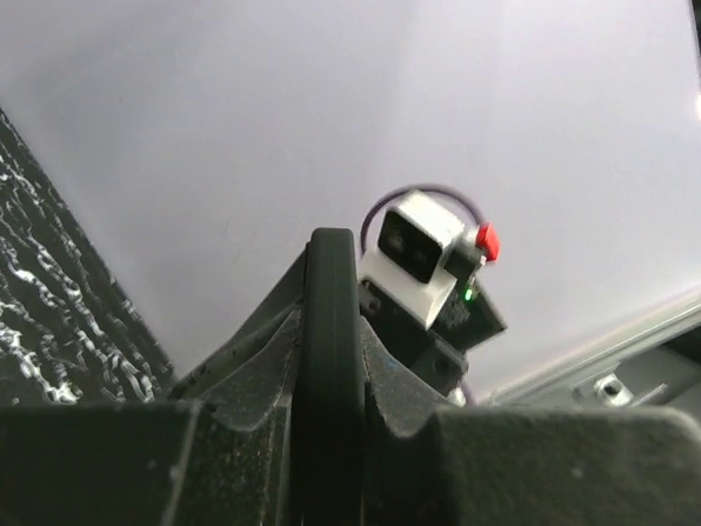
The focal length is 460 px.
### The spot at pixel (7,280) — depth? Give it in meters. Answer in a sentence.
From the viewpoint of this photo, the spot at pixel (7,280) is 0.500 m away.

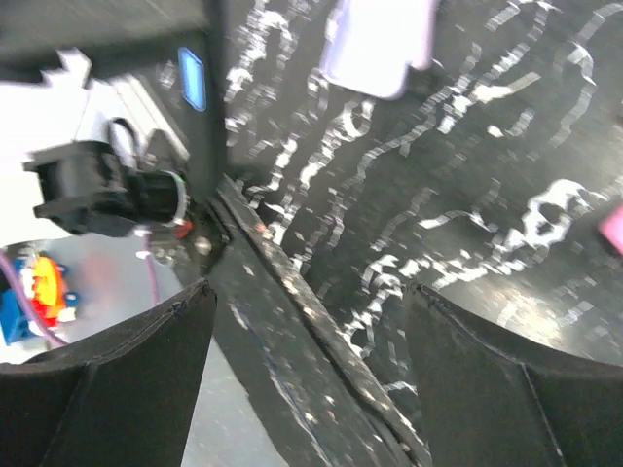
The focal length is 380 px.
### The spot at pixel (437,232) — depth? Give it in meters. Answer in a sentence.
From the viewpoint of this photo, the spot at pixel (437,232) is 0.274 m away.

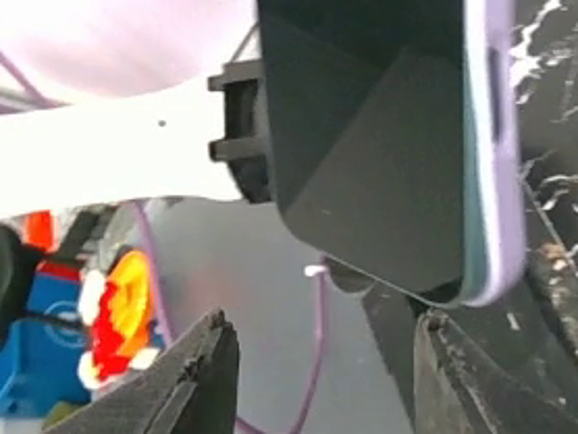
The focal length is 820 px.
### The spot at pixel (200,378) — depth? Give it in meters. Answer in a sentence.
From the viewpoint of this photo, the spot at pixel (200,378) is 0.107 m away.

